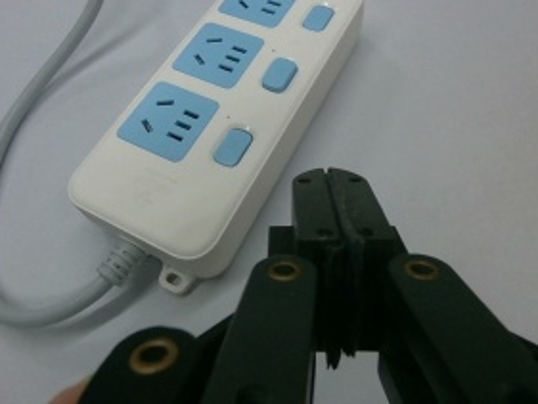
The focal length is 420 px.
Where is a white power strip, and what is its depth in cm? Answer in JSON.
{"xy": [173, 180], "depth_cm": 16.6}
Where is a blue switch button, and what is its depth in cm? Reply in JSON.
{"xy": [234, 144], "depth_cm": 17.3}
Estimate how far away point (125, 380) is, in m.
0.05
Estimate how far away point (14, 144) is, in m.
0.21
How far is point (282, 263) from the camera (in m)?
0.07
